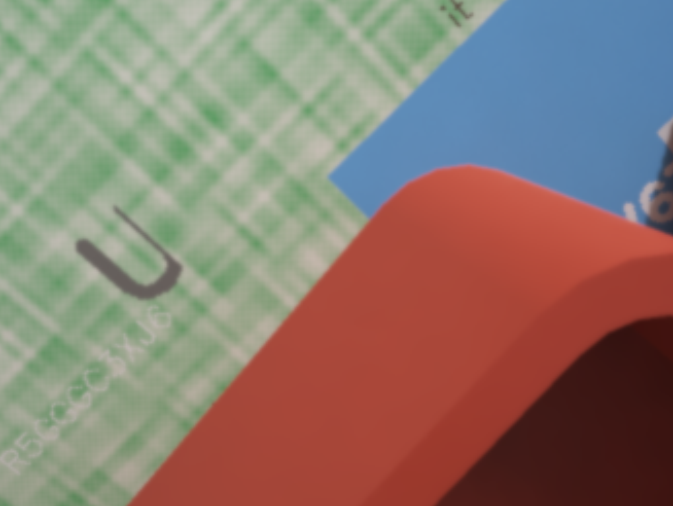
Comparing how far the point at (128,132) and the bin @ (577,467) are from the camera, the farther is the bin @ (577,467).
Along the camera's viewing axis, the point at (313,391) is 4 inches out.
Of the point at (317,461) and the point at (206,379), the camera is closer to the point at (317,461).
